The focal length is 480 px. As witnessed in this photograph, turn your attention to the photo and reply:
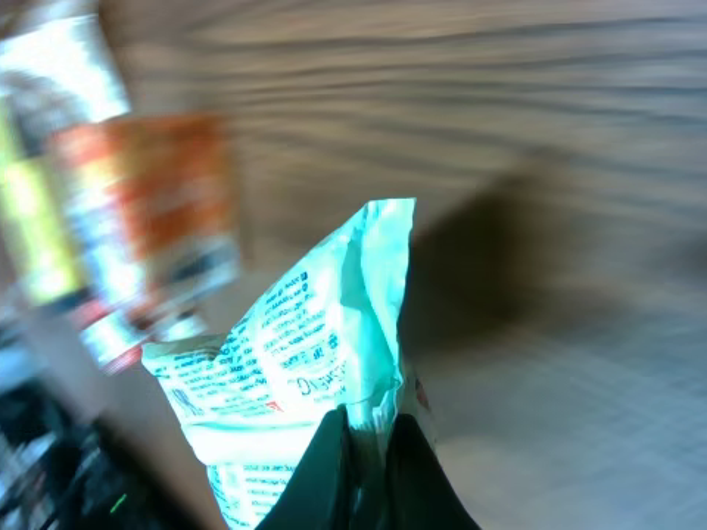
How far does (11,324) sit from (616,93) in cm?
102.4

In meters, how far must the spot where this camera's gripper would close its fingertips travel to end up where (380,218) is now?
0.045

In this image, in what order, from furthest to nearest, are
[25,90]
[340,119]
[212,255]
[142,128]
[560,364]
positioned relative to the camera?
[25,90] → [212,255] → [142,128] → [340,119] → [560,364]

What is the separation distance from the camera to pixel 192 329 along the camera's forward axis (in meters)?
0.283

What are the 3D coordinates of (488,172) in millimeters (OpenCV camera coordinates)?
(35, -24, 121)

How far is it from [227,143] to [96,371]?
412 mm

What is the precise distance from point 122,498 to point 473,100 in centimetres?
49.9

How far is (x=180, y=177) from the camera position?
0.633 ft

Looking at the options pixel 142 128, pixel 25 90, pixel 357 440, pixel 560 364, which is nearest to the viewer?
pixel 357 440

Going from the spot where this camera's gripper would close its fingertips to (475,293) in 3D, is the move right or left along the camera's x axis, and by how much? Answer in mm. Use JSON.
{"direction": "right", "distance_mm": 30}

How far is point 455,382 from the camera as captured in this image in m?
0.151

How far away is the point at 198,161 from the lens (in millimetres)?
196

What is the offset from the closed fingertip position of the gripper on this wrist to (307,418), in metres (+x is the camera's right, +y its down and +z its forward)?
(-0.016, 0.003, 0.022)

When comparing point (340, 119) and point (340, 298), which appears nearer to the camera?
point (340, 298)

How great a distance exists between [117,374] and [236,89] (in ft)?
1.191

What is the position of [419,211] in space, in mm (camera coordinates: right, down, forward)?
(20, -16, 141)

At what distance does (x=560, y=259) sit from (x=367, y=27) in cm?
8.3

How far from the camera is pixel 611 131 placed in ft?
0.319

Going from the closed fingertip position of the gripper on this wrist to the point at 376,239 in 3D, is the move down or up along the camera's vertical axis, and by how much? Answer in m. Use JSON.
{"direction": "up", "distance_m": 0.040}

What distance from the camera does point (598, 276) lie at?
0.109m

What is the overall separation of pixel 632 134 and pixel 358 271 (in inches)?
2.48

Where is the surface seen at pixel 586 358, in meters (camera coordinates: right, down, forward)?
(0.059, 0.024, 0.117)

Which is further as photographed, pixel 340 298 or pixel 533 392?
pixel 533 392

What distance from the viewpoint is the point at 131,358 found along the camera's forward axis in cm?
30.2

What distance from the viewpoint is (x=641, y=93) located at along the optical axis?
0.091 meters

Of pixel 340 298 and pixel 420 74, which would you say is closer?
pixel 340 298

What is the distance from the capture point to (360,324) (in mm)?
94
